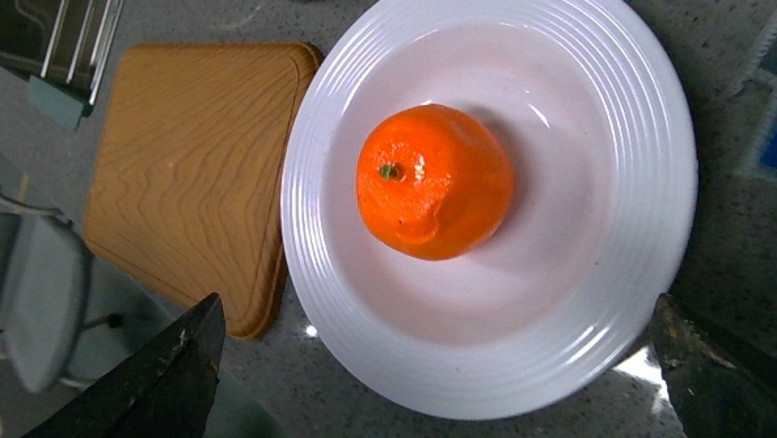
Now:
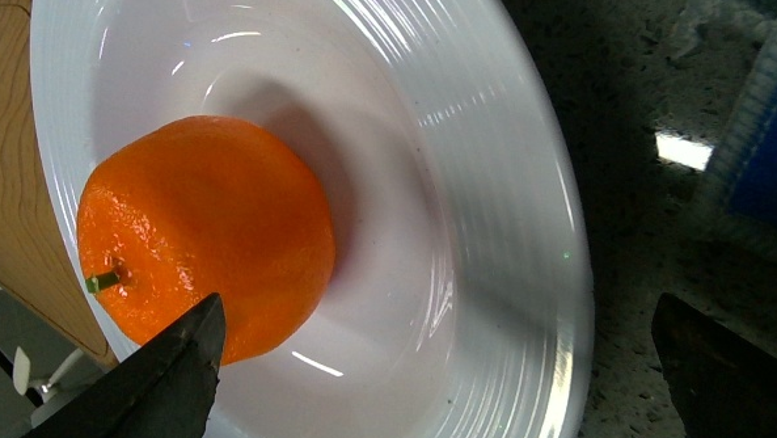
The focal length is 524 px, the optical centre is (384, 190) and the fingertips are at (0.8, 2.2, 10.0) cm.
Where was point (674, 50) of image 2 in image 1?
[730, 92]
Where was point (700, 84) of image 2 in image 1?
[743, 110]
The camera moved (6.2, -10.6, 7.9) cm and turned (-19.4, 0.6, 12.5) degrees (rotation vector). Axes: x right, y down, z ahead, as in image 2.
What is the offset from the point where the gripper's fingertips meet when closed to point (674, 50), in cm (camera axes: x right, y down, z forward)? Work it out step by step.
Same point in image 1: (730, 92)
Lens distortion: small
Without the rotation = (730, 92) rotated by (19.4, -0.6, -12.5) degrees = (723, -199)
Shift in y = -199 − 50 = -249 px
Pixels from centre = -199 − 190 = -389 px
Depth = (focal length × move down − pixels from centre × move ahead) / shift = (524 × (-10.6) − (-389) × 7.9) / (-249) = (-5554.4 − (-3073.1)) / (-249) = -2481.3 / (-249) = 10.0 cm
Right of the camera = (x − centre x) × depth / focal length = (674 − 384) × 10.0 / 524 = 5.5 cm
Down from the camera = (y − centre y) × depth / focal length = (50 − 190) × 10.0 / 524 = -2.7 cm
Offset = (right, down, depth) − fingertips = (5.5, -2.7, 10.0) − (0.8, 2.2, 10.0) = (4.7, -4.9, 0.0) cm
Between the fingers? no
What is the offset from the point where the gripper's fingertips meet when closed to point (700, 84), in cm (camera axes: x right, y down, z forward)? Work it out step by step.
Same point in image 1: (743, 110)
Lens distortion: small
Without the rotation = (743, 110) rotated by (19.4, -0.6, -12.5) degrees = (737, -179)
Shift in y = -179 − 84 = -263 px
Pixels from centre = -179 − 190 = -369 px
Depth = (focal length × move down − pixels from centre × move ahead) / shift = (524 × (-10.6) − (-369) × 7.9) / (-263) = (-5554.4 − (-2915.1)) / (-263) = -2639.3 / (-263) = 10.0 cm
Right of the camera = (x − centre x) × depth / focal length = (700 − 384) × 10.0 / 524 = 6.0 cm
Down from the camera = (y − centre y) × depth / focal length = (84 − 190) × 10.0 / 524 = -2.0 cm
Offset = (right, down, depth) − fingertips = (6.0, -2.0, 10.0) − (0.8, 2.2, 10.0) = (5.2, -4.2, 0.0) cm
Between the fingers? no
